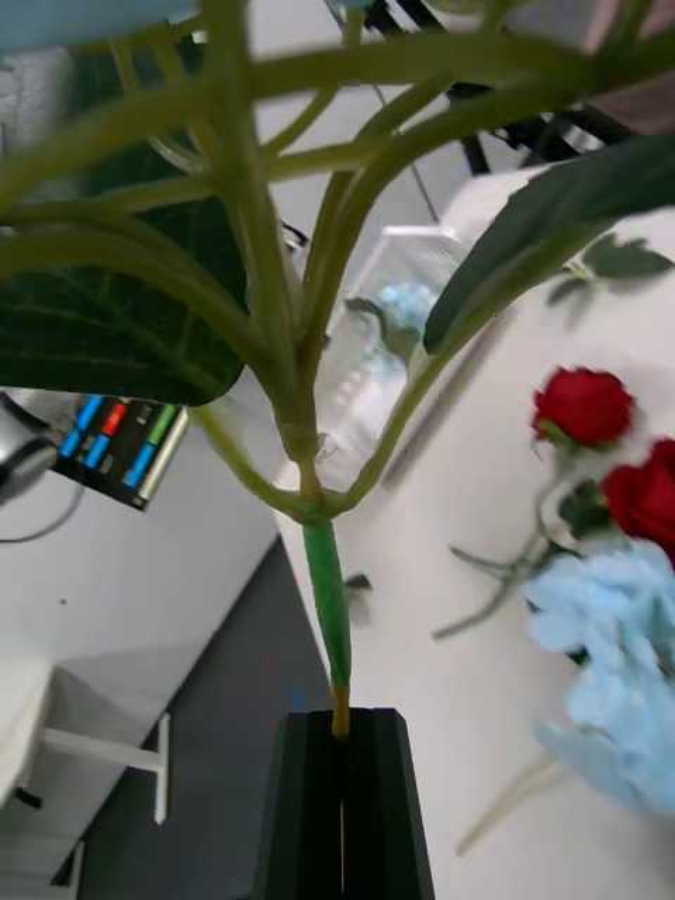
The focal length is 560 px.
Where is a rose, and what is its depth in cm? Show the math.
Location: (584, 408)
Edges: (579, 444), (587, 368)
Size in pixels = √((587 − 579)² + (444 − 368)²) = 76 px
Actual size ≈ 6.6 cm
Distance = focal length × actual size / size in pixels = 560 × 6.6 / 76 = 48.6 cm
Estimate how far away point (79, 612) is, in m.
2.58
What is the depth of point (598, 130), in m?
1.04
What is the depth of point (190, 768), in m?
2.52
